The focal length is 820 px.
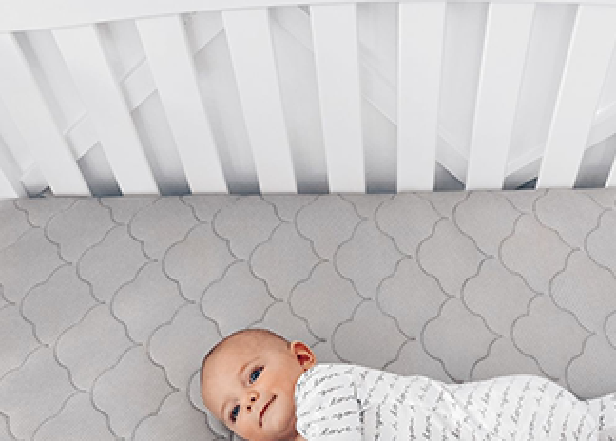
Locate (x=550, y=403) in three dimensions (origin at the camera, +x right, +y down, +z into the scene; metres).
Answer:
(0.30, 0.22, 0.97)

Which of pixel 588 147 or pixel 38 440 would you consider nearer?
pixel 38 440

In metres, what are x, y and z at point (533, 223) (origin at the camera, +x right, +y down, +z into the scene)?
(0.34, 0.00, 1.23)

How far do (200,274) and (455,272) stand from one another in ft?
1.22

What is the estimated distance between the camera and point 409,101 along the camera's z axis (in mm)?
1169

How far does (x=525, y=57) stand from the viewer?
1.14 m

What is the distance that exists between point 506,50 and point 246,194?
458 mm

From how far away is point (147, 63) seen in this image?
1.21 meters

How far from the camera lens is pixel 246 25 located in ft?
3.61

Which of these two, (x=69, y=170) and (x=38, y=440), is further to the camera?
(x=69, y=170)

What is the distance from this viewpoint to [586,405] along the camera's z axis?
1.01m

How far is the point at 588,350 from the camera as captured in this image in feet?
3.60

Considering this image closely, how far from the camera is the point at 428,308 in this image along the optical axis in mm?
1157

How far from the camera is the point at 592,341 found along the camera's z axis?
1.11 metres

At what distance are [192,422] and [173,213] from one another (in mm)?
356

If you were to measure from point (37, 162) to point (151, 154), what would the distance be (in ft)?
0.55

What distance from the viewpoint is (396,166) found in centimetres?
133

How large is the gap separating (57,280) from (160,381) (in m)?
0.24

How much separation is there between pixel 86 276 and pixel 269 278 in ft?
0.87

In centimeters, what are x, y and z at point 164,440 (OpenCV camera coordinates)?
(-18, 28, 106)
